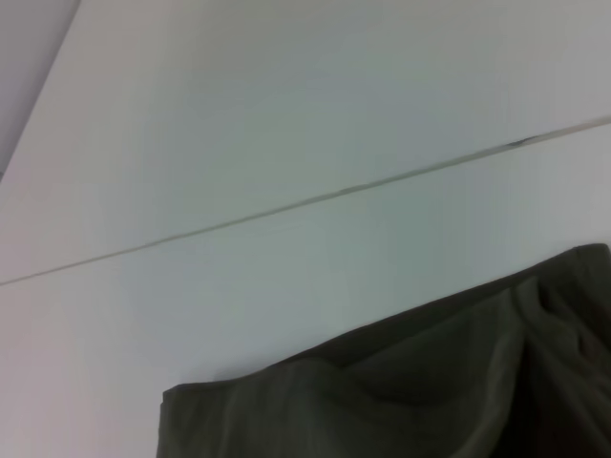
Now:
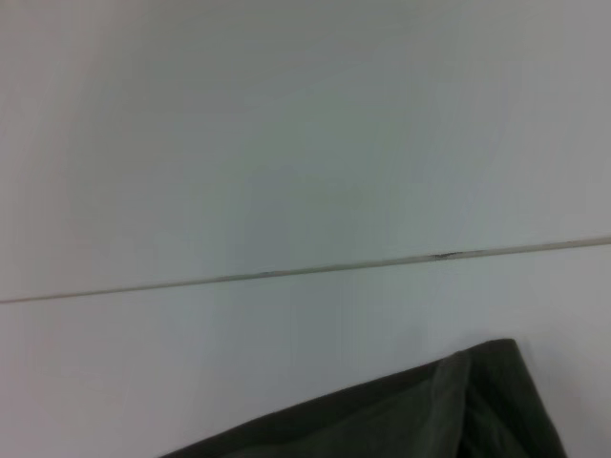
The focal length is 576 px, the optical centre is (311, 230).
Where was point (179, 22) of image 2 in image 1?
out of view
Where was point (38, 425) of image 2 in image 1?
[169, 346]
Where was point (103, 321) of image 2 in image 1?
[212, 253]
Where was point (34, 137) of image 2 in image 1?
[137, 106]
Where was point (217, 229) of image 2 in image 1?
[300, 157]
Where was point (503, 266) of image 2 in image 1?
[582, 141]
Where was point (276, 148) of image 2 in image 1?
[348, 71]
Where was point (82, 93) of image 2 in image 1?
[171, 57]
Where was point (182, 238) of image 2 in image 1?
[270, 170]
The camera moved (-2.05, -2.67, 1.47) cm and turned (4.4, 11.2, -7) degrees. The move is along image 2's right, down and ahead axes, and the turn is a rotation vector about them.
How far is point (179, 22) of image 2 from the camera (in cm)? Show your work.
Match in image 1: out of view, so can't triangulate
Depth ~ 61.7 cm
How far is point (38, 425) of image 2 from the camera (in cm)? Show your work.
Match in image 1: (169, 346)
Lens distortion: small
Corrected for the turn = (169, 346) rotated by (-4.4, -11.2, 7) degrees = (20, 376)
Parallax in y = 376 - 425 = -49 px
Pixels from centre = 376 - 230 = 146 px
Depth = (focal length * move down - pixels from centre * move ahead) / parallax = (576 * (-2.67) - 146 * 1.47) / (-49) = (-1537.92 - 214.62) / (-49) = -1752.54 / (-49) = 35.8 cm
